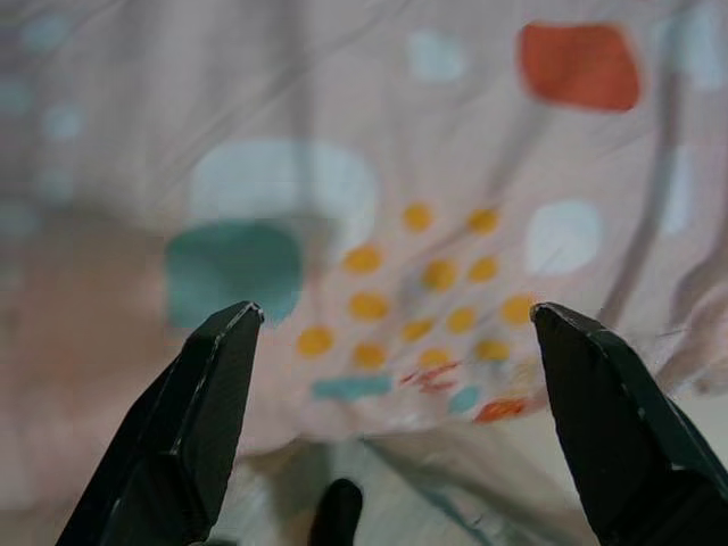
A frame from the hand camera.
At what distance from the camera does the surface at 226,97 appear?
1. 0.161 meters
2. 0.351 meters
1
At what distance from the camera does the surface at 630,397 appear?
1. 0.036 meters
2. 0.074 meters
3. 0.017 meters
2
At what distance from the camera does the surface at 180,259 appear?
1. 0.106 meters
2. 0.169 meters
2
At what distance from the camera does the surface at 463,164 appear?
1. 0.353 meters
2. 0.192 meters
2
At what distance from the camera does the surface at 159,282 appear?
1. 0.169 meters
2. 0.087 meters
1
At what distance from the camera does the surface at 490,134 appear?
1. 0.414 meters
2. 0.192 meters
2
